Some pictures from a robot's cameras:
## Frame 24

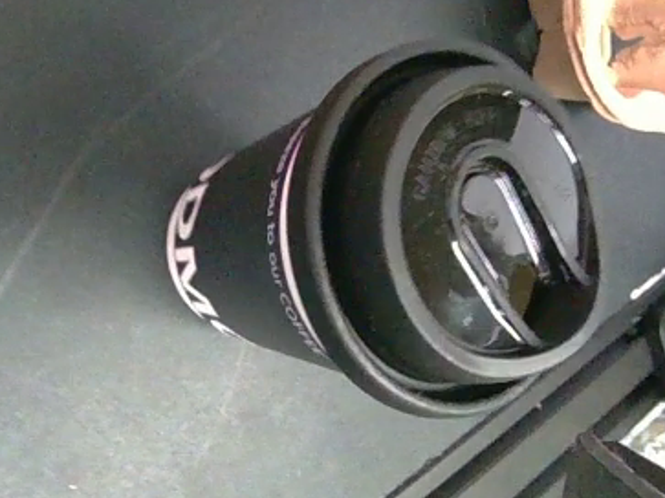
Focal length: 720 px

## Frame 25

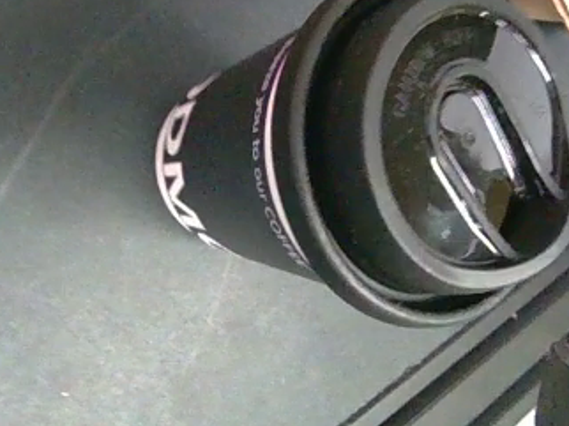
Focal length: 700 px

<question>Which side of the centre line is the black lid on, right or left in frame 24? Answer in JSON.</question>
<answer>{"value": "right"}</answer>
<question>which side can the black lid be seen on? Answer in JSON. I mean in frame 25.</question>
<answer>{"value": "right"}</answer>
